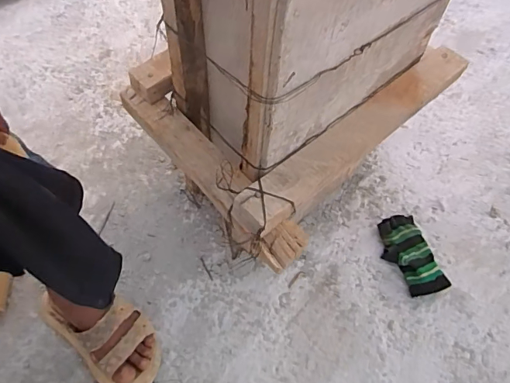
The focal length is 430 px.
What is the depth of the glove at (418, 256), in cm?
80.4
